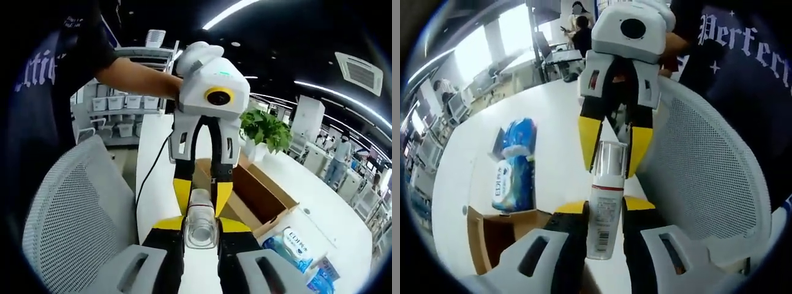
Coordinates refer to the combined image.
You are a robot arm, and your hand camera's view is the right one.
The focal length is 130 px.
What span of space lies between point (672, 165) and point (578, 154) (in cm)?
23.9

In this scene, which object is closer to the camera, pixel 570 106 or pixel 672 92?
pixel 672 92

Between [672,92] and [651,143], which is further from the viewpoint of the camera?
[651,143]

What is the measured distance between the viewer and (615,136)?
0.387 metres

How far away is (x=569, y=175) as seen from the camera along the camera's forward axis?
0.311 meters

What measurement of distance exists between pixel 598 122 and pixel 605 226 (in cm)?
9.3

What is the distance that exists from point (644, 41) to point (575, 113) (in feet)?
1.315

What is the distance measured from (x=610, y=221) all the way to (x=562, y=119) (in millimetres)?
410

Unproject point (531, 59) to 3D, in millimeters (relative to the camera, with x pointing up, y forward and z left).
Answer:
(1271, 1497, 1088)

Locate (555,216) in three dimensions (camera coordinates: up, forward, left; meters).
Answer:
(-0.055, 0.079, 0.033)

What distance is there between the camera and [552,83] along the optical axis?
2.232 ft

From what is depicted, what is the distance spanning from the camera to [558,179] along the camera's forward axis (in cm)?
30.4

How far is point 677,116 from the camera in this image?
8.66 inches

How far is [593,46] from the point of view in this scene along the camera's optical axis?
11.1 cm

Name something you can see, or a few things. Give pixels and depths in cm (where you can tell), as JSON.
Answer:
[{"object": "white bottle", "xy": [604, 214], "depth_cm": 9.9}, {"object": "blue soft pack", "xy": [516, 165], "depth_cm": 26.4}, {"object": "brown cardboard shoe box", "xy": [492, 233]}]

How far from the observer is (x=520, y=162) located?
0.936 feet

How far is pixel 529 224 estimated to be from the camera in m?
0.221
